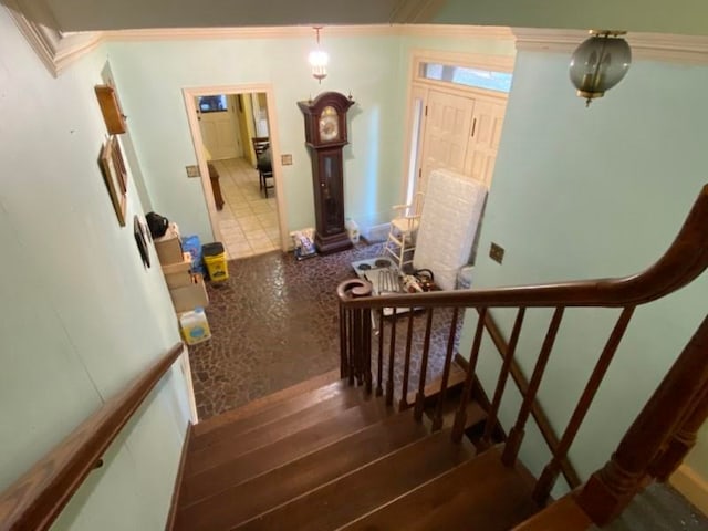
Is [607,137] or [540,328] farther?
[540,328]

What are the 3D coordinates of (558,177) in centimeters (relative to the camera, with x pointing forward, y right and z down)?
(203, 107, -46)

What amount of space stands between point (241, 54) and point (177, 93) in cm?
77

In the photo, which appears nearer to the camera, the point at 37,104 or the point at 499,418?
the point at 37,104

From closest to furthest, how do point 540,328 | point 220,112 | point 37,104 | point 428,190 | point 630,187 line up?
point 37,104 < point 630,187 < point 540,328 < point 428,190 < point 220,112

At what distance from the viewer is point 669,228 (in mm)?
1608

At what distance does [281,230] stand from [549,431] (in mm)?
3810

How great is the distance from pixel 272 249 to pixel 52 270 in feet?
14.3

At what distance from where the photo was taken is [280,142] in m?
4.55

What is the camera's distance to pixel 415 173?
517 cm

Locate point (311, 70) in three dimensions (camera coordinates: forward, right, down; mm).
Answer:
(4328, -477, -2188)

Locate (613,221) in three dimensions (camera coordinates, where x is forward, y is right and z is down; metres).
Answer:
(1.81, 1.22, -0.20)

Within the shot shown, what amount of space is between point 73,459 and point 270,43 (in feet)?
13.9

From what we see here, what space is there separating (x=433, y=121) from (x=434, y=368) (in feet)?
9.31

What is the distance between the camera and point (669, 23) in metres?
1.07

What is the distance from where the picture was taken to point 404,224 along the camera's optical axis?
15.5 feet

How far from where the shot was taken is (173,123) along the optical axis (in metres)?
4.05

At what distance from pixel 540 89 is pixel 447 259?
2222 mm

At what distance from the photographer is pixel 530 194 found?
2219mm

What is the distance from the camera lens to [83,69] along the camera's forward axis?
1.93 m

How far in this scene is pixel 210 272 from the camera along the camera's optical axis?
14.8ft

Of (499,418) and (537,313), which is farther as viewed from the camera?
(499,418)

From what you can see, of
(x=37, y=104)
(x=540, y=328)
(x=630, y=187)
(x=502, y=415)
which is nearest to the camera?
(x=37, y=104)
